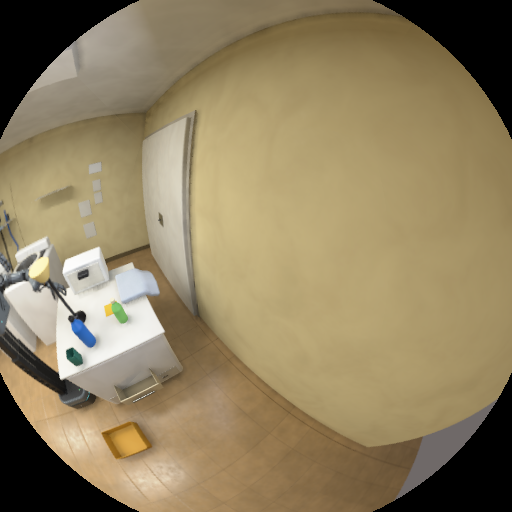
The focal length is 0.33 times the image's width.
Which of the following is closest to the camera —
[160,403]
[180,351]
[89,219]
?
[160,403]

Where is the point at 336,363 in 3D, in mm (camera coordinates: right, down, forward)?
(450, 601, 741)

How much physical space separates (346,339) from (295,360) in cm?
47.3

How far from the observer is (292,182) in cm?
63.5

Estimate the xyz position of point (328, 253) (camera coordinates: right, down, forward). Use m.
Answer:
(0.286, -0.010, 0.627)

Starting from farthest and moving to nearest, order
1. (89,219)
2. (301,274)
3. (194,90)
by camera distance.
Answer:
1. (89,219)
2. (194,90)
3. (301,274)

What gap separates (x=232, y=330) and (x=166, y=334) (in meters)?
0.95

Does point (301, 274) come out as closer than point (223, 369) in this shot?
Yes

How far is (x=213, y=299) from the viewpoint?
1.54m

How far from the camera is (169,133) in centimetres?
112.1

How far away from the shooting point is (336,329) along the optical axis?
2.274 ft

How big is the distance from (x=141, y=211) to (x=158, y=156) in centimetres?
177.0

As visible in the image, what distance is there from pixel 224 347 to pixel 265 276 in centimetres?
133.5

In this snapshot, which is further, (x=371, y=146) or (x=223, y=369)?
(x=223, y=369)

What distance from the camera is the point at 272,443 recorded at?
861 millimetres

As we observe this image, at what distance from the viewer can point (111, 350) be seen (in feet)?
2.29

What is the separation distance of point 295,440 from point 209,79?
10.096 ft

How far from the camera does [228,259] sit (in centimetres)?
113.2

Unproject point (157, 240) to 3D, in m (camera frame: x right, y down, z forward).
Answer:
(-1.490, -0.234, 2.262)

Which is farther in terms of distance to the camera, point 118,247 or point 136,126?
point 118,247

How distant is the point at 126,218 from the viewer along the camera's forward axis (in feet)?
8.34

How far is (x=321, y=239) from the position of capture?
2.069 ft

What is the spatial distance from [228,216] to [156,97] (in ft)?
7.20
